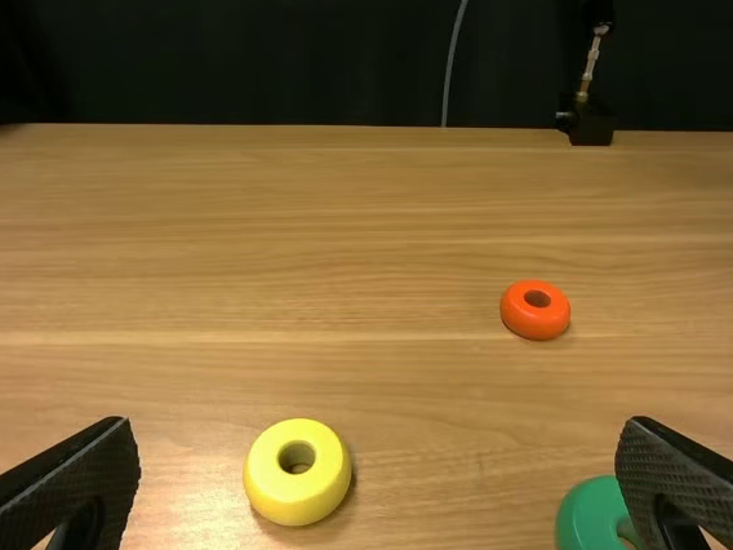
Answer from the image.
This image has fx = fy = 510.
### I'd like to know which is nearer the camera: point (576, 243) or point (654, 403).
point (654, 403)

### I'd like to know which is nearer the camera: point (72, 468) or point (170, 13).
point (72, 468)

### I'd like to know which is nearer the camera: point (156, 535) or point (172, 48).
point (156, 535)

### What's the distance to point (266, 275) from the camera position, in inches? Digits only.
14.4

### How far apart, point to point, are point (654, 403) and point (170, 13), in inches? Digits only.
25.2

### Please estimate how far point (72, 468) lies from point (156, 535). Give it in inches. Digits only.
7.1

### what's the real distance point (172, 48) to point (266, 275)
Give it in inches. Digits only.
16.5

